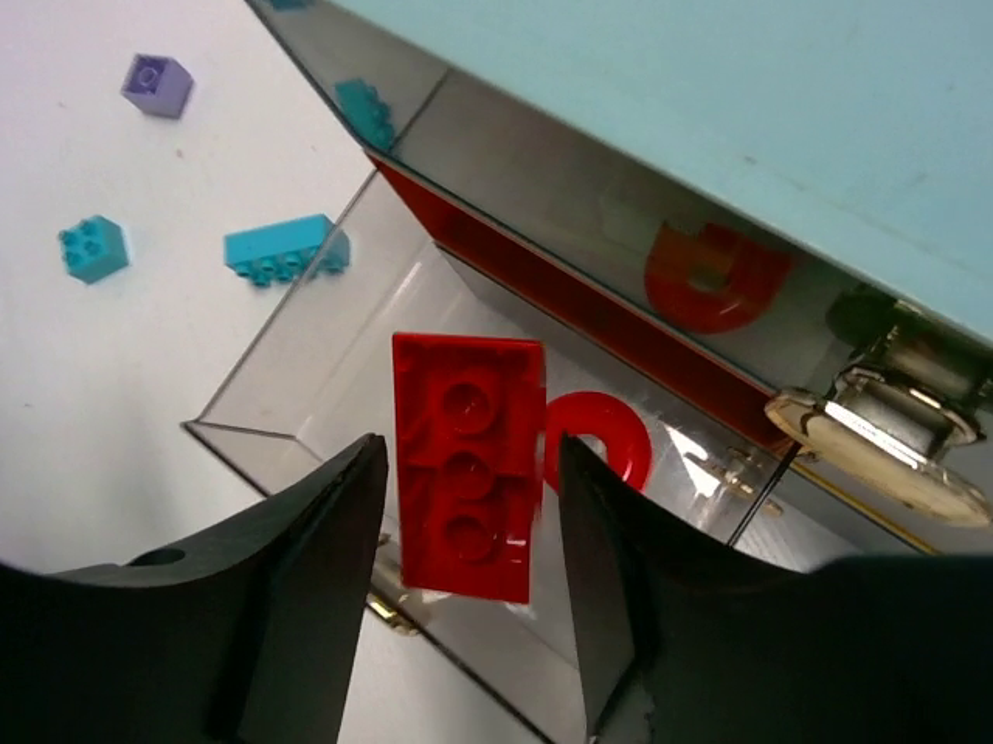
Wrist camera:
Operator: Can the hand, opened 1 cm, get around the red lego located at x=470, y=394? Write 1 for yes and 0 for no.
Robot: 0
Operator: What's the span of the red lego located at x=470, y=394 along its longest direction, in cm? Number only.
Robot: 5.9
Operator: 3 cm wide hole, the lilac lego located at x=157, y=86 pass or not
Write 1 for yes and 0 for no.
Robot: 0
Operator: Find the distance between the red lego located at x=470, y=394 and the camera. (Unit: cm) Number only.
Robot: 13.7
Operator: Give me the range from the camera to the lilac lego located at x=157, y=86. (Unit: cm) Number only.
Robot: 40.5
